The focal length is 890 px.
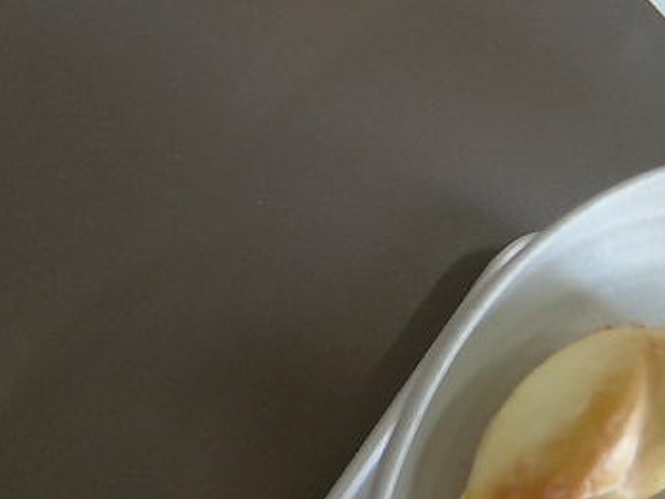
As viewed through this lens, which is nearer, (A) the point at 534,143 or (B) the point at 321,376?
(B) the point at 321,376

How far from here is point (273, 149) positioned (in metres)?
0.28

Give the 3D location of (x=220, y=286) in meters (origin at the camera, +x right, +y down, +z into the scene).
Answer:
(-0.033, 0.011, 0.258)

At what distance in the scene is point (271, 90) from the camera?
0.28m

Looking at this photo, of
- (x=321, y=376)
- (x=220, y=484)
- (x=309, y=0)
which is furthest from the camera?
(x=309, y=0)

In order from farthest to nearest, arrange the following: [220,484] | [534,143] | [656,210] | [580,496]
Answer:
[534,143] > [220,484] > [656,210] > [580,496]

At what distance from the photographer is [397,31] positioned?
308 millimetres

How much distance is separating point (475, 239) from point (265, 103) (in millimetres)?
83

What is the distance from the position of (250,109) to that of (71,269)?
0.251 feet

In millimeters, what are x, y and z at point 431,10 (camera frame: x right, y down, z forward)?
(35, -85, 316)

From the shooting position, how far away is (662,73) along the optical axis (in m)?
0.35

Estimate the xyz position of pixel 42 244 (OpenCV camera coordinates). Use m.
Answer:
(-0.080, -0.001, 0.240)

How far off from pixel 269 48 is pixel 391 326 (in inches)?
3.84

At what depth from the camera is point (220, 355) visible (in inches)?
9.93

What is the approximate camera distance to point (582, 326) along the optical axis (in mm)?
221

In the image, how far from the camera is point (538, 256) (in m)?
0.21

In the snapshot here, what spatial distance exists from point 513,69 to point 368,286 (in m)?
0.10

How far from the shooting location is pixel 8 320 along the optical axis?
231mm

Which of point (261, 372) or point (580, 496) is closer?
point (580, 496)

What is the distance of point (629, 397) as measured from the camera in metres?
0.18

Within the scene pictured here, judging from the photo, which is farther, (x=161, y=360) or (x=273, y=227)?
(x=273, y=227)

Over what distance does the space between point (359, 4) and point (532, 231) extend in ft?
0.32

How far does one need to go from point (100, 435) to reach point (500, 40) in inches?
7.79
